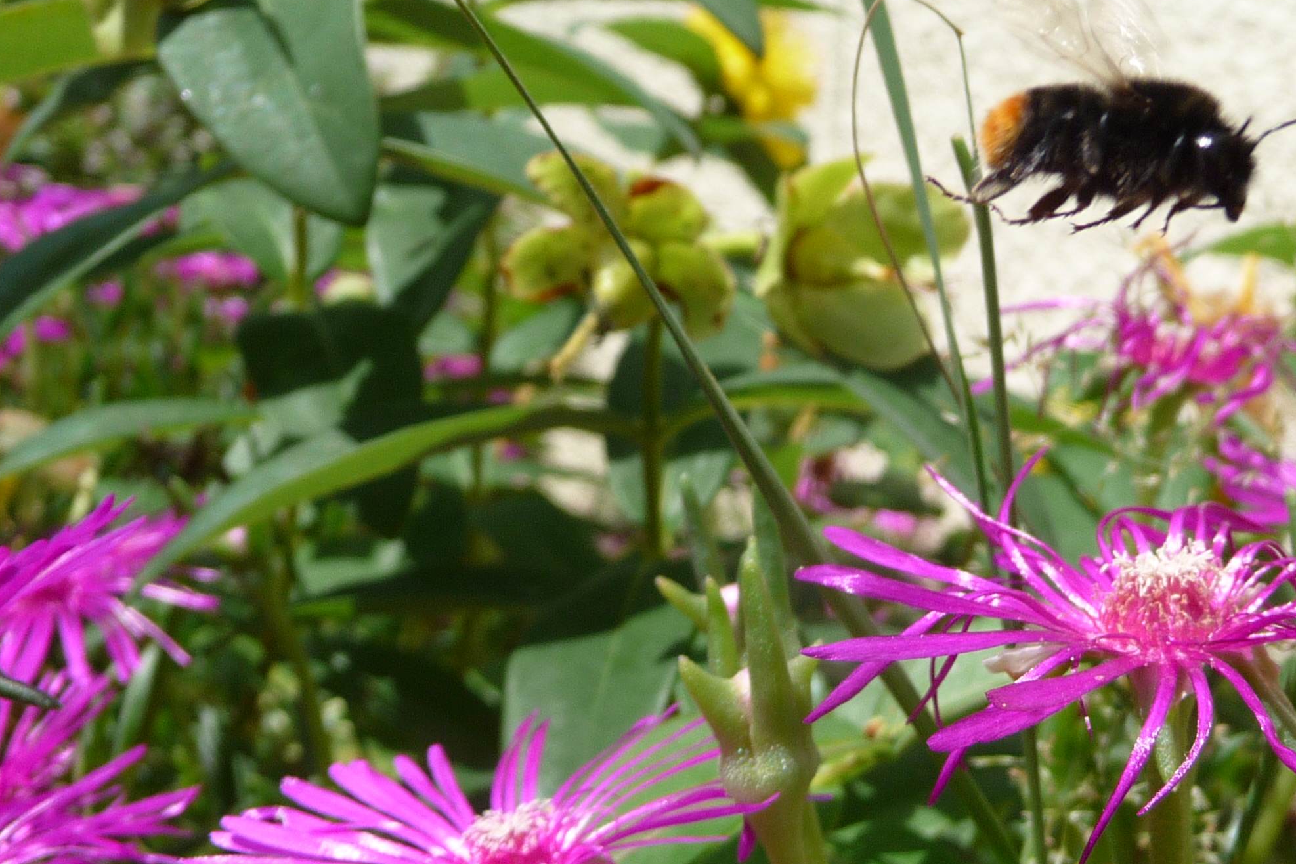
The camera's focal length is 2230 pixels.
[request] Give me the range from the camera to the cluster of pink flowers at pixel (1153,628). Measure in mm. Digits only.
[reply] 132
[request] Which lies at a shorter distance from the camera: point (770,737) or the broad green leaf at pixel (351,469)?
[reply] point (770,737)
[request] How far does the cluster of pink flowers at pixel (1153,628) sit from the broad green leaf at pixel (351,469)? Measure in mm. Digits only.
[reply] 129
[request] How far away from the viewer does the green flower stalk at pixel (794,845) sit? Measure in mm. Digits only.
[reply] 140
[request] How much is the distance from the green flower stalk at pixel (794,845) to point (268,119)? Measure in mm. Digits only.
[reply] 132
[request] Give the depth of point (259,113) relative to the camera. Measure in mm. Digits only.
[reply] 236
[request] Please tell me the depth of point (281,366) as seen from the camera. Measure in mm. Digits only.
[reply] 293
